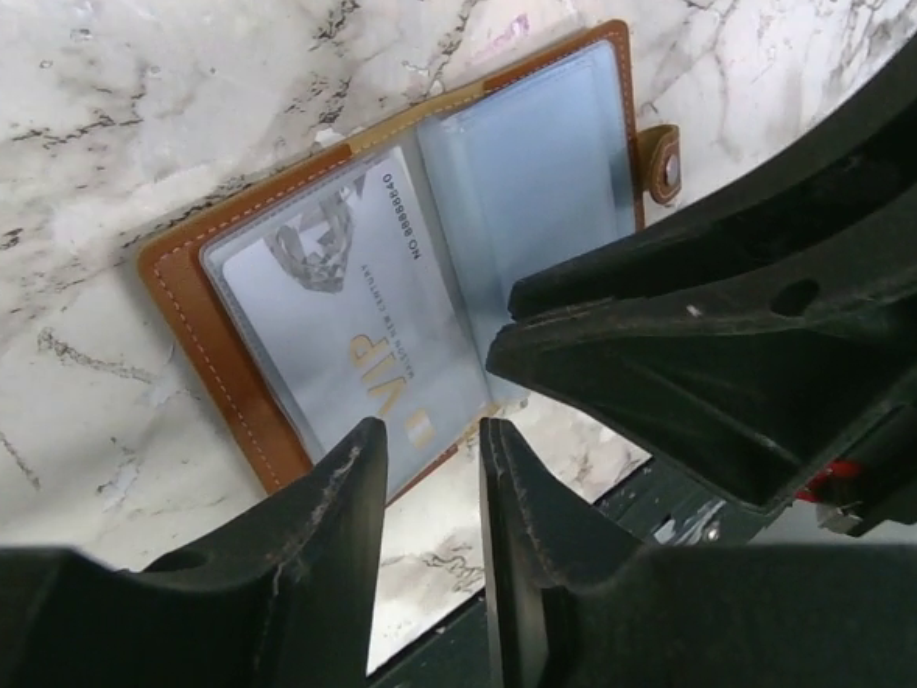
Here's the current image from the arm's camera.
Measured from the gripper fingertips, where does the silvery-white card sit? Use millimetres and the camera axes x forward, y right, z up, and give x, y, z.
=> (18, -28, 36)
